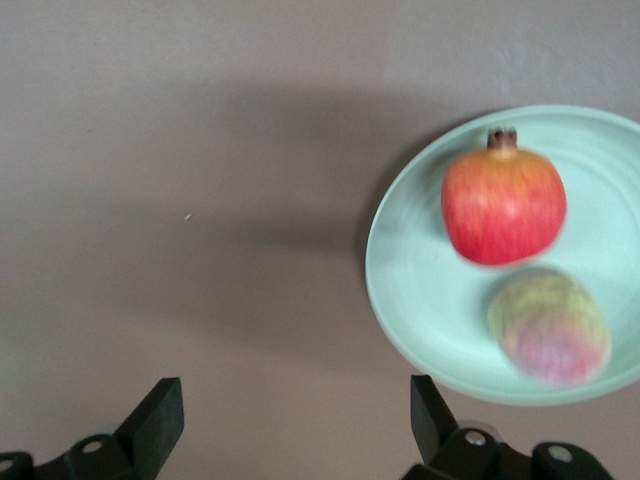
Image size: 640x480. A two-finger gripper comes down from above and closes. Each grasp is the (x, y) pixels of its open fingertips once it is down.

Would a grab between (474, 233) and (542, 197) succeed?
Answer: No

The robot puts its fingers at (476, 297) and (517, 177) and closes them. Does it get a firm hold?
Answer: No

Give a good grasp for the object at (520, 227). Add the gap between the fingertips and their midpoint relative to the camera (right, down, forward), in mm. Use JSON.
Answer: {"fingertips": [[431, 239], [573, 158]], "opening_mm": 90, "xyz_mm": [105, -24, 231]}

